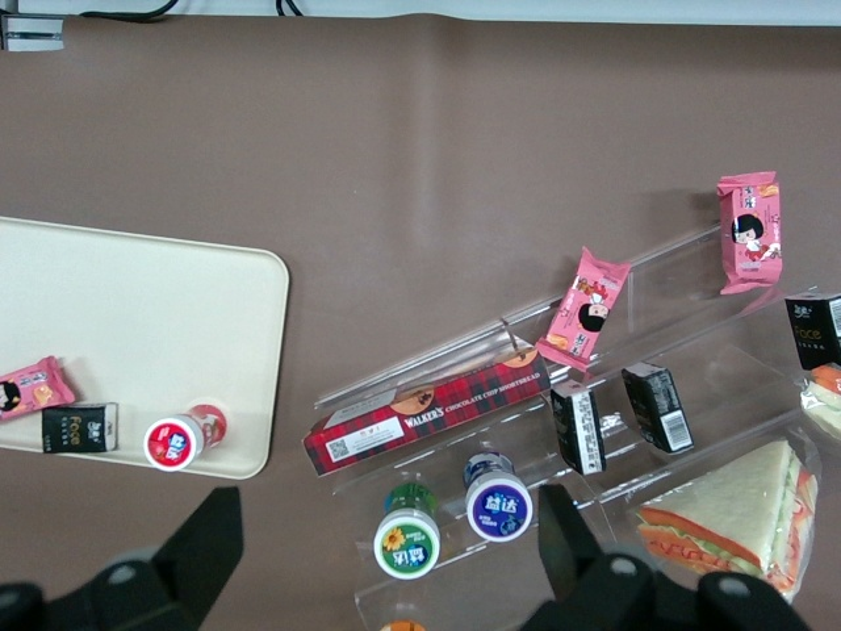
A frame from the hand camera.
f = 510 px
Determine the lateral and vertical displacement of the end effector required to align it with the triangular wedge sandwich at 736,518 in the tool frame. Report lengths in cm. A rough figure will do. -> 23 centimeters to the right, then 12 centimeters down
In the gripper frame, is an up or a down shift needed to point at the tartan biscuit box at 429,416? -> down
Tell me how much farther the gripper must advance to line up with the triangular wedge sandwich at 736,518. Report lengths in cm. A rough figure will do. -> 19 centimeters
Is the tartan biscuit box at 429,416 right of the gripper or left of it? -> right
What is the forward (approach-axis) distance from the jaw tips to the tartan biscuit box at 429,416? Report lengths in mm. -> 313 millimeters
